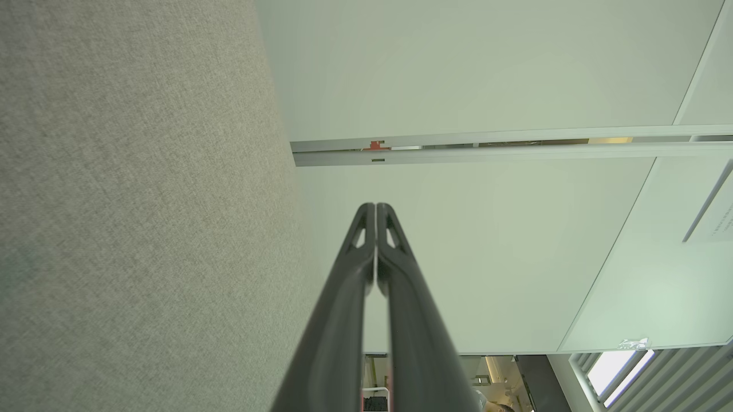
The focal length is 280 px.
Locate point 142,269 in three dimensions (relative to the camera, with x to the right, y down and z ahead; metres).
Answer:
(-0.131, 0.043, 0.160)

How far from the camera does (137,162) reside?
157mm

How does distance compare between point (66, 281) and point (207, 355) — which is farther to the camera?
point (207, 355)

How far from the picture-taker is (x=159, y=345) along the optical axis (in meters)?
0.17

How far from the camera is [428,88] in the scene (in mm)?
654

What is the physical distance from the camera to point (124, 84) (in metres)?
0.15

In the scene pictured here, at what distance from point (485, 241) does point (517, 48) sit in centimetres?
54.1

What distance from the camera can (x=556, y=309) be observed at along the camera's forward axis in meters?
1.01

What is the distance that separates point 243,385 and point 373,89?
1.995 ft

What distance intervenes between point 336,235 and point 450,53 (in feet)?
1.97

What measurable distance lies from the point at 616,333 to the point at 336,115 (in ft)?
4.39

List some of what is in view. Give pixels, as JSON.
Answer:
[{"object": "window", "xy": [618, 371]}]

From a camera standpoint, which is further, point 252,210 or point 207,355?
point 252,210

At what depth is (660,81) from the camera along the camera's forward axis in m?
0.59

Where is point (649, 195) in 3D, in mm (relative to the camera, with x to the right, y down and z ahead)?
(781, -6, 732)

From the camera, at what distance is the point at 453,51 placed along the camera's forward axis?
60.7cm

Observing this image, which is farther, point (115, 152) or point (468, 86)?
point (468, 86)

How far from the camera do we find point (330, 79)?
655mm
